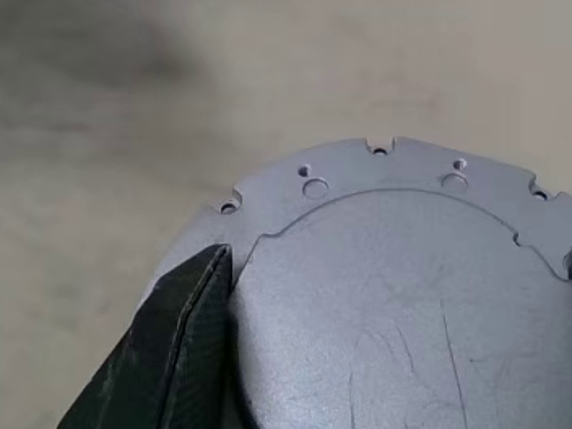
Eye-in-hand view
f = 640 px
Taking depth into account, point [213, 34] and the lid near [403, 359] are 11.0cm apart.
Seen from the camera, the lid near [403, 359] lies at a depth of 9.1cm.
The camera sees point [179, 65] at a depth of 16.4cm.
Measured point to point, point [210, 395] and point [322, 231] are 3.1cm apart.
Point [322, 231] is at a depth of 10.4cm.
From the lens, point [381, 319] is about 9.4cm away.
